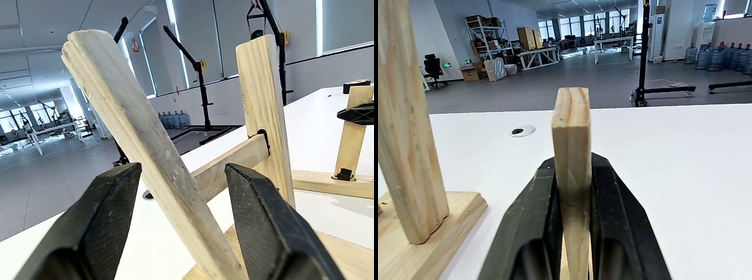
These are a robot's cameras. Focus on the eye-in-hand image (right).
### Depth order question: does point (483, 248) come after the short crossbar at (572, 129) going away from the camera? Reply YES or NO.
YES

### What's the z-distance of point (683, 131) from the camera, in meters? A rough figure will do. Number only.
0.32

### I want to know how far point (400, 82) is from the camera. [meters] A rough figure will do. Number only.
0.12

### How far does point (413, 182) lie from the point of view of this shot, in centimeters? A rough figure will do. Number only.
14

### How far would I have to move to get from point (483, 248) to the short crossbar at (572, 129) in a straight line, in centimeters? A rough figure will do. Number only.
18

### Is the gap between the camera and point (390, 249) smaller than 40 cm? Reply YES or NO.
YES

